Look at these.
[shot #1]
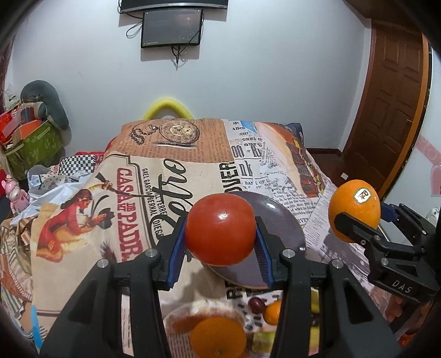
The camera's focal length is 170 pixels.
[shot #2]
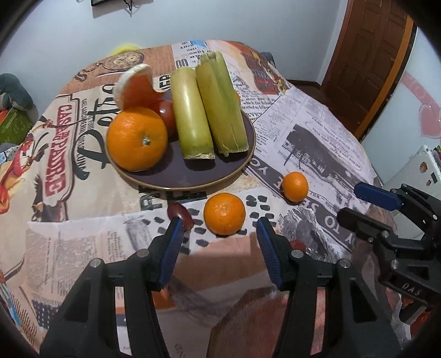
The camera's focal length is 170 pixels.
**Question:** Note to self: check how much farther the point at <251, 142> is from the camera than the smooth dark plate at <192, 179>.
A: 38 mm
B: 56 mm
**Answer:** A

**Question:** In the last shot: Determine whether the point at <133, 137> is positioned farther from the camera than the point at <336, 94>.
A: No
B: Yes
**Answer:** A

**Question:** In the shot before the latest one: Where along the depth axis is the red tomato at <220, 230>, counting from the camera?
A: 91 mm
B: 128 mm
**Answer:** A

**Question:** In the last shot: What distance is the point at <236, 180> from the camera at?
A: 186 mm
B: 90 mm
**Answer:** A

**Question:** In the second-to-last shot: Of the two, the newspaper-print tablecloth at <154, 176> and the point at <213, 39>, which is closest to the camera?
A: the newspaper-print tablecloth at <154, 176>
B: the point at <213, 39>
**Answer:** A

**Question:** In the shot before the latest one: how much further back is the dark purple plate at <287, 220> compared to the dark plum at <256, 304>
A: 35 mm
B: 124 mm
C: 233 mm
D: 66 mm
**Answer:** B

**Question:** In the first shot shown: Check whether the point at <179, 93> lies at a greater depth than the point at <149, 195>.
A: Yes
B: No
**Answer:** A

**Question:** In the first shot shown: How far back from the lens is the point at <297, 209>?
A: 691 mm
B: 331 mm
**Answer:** B

